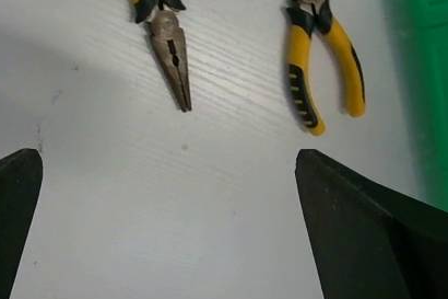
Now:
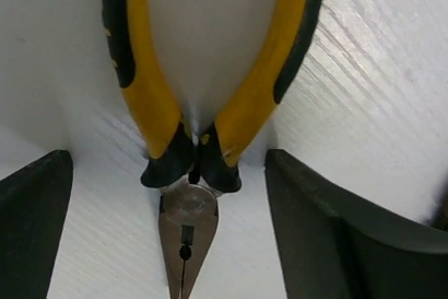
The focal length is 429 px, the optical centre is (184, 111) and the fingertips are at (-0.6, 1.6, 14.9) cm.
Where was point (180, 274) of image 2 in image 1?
[179, 78]
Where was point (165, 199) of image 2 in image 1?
[151, 25]
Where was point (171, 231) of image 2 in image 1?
[162, 48]
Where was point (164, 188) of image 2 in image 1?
[148, 19]
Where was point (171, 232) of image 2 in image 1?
[162, 49]
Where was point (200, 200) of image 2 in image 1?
[169, 20]
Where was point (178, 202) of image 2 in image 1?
[159, 25]
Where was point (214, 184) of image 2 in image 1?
[171, 4]
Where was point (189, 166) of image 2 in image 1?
out of view
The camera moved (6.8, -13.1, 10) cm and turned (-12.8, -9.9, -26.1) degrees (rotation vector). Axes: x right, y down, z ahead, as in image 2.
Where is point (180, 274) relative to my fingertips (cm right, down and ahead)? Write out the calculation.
Same point in image 1: (179, 78)
Lens distortion: small
Corrected for the turn = (179, 78) rotated by (12.8, 9.9, 26.1) degrees = (291, -1)
Parallax in y = -1 - 274 = -275 px
Pixels from centre = -1 - 111 = -112 px
Depth = (focal length * move down - pixels from centre * move ahead) / parallax = (429 * (-13.1) - (-112) * 10) / (-275) = (-5619.9 - (-1120)) / (-275) = -4499.9 / (-275) = 16.4 cm
Right of the camera = (x - centre x) * depth / focal length = (180 - 184) * 16.4 / 429 = -0.2 cm
Down from the camera = (y - centre y) * depth / focal length = (274 - 111) * 16.4 / 429 = 6.2 cm
From the fingertips = (right, down, depth) - fingertips = (-0.2, 6.2, 16.4) - (-0.6, 1.6, 14.9) = (0.4, 4.6, 1.5) cm
Would the fingertips close on that exact spot? no
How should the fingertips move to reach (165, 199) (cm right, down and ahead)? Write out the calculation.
Same point in image 1: (151, 25)
Lens distortion: small
Corrected for the turn = (151, 25) rotated by (12.8, 9.9, 26.1) degrees = (291, -68)
Parallax in y = -68 - 199 = -267 px
Pixels from centre = -68 - 111 = -179 px
Depth = (focal length * move down - pixels from centre * move ahead) / parallax = (429 * (-13.1) - (-179) * 10) / (-267) = (-5619.9 - (-1790)) / (-267) = -3829.9 / (-267) = 14.3 cm
Right of the camera = (x - centre x) * depth / focal length = (165 - 184) * 14.3 / 429 = -0.6 cm
Down from the camera = (y - centre y) * depth / focal length = (199 - 111) * 14.3 / 429 = 2.9 cm
From the fingertips = (right, down, depth) - fingertips = (-0.6, 2.9, 14.3) - (-0.6, 1.6, 14.9) = (0.0, 1.3, -0.6) cm
Would the fingertips close on that exact spot? yes
